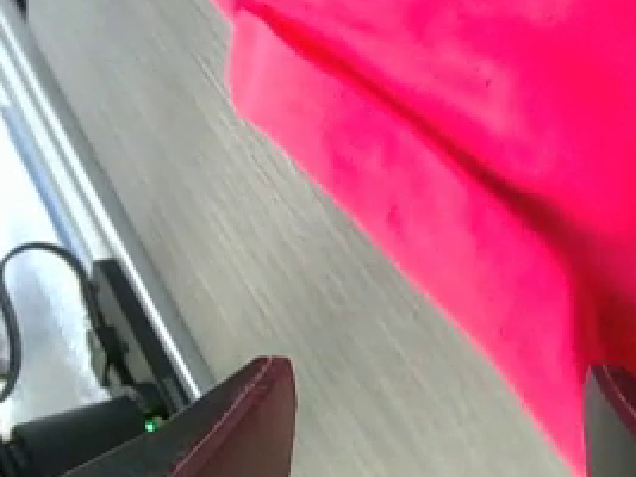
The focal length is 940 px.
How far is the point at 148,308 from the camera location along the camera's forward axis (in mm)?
436

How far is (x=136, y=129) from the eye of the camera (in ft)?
1.38

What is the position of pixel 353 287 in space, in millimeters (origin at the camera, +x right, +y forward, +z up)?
(11, 281, -15)

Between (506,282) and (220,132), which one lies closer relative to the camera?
(506,282)

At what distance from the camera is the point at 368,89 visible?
21.8cm

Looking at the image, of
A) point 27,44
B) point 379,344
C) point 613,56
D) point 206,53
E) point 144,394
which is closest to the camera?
point 613,56

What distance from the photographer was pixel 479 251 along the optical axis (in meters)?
0.18

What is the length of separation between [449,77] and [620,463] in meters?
0.10

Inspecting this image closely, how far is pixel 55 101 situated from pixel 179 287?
0.16 metres

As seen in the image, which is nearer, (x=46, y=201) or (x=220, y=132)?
(x=220, y=132)

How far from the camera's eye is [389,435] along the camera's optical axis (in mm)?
279

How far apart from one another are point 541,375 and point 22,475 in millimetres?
279

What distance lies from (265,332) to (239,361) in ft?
0.10

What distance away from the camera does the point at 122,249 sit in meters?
0.45

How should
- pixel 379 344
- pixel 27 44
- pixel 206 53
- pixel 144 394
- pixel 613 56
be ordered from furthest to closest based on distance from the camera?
pixel 27 44 → pixel 144 394 → pixel 206 53 → pixel 379 344 → pixel 613 56

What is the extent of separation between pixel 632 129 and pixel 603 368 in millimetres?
47

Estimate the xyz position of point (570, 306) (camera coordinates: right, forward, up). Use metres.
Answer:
(0.045, 0.162, -0.012)

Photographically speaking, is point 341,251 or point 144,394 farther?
point 144,394

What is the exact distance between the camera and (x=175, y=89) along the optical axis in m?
0.37

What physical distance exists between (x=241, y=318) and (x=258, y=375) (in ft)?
0.74

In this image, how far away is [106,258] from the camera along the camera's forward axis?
482mm

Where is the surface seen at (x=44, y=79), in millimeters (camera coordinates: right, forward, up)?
(-144, 523, 84)

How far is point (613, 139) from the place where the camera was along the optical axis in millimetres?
160
